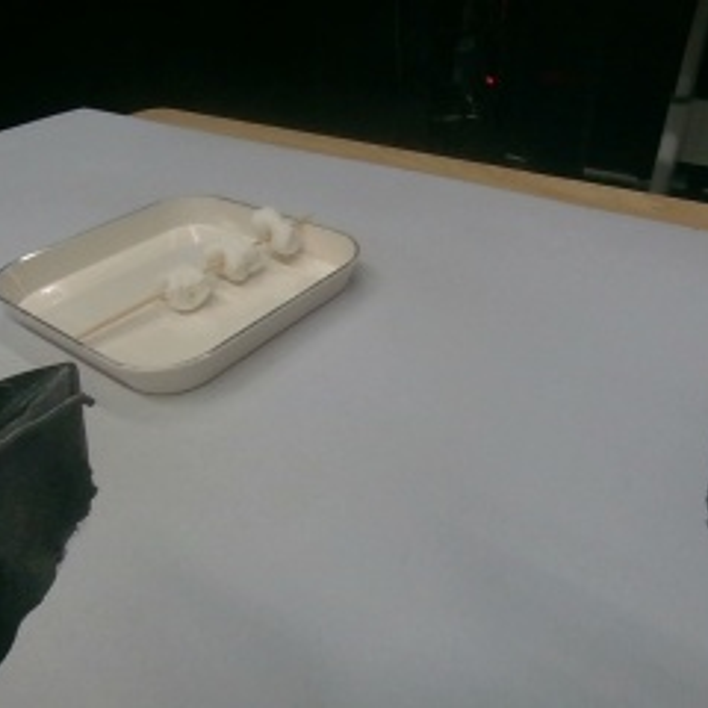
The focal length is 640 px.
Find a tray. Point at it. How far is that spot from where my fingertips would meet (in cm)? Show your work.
Where the fingertips would meet: pixel (383, 391), depth: about 11.2 cm
Tray: pixel (196, 379), depth: about 26.5 cm
Ahead = object depth - fingertip depth = 26.5 - 11.2 = 15.3 cm
Right of the fingertips: about -6.5 cm
Down from the fingertips: about 0.4 cm
Total distance = sqrt(ahead^2 + right^2 + down^2) = sqrt(15.3^2 + (-6.5)^2 + 0.4^2) = 16.6 cm
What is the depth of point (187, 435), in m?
0.249
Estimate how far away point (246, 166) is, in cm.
50.3
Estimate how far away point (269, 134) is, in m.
0.627
